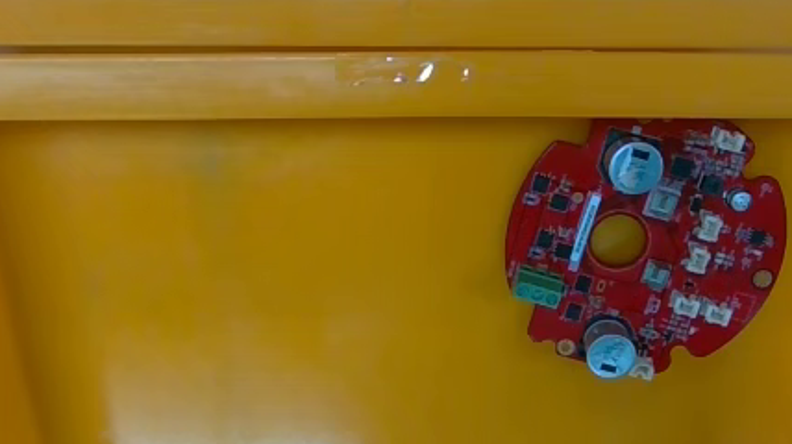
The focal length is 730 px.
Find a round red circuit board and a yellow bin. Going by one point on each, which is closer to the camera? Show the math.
Round red circuit board: at (711, 245), depth: about 23.9 cm
Yellow bin: at (261, 97), depth: about 17.0 cm
Depths: 17.0 < 23.9
Answer: yellow bin
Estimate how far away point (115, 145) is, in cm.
23.7
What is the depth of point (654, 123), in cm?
22.6
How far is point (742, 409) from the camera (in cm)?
27.9
